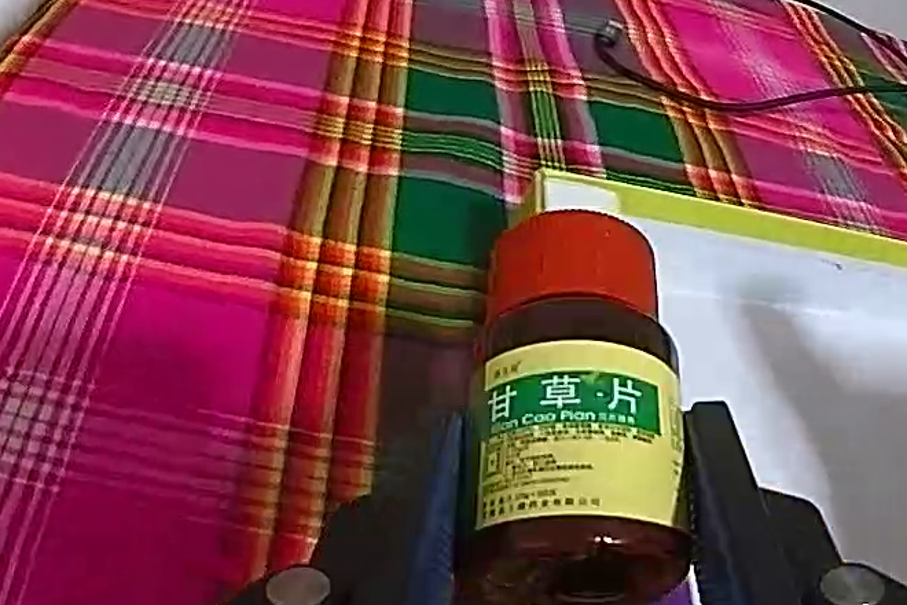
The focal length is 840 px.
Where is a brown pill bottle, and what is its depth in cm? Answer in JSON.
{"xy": [579, 521], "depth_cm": 9.6}
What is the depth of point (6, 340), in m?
0.173
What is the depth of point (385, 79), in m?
0.323
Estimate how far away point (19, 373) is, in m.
0.168
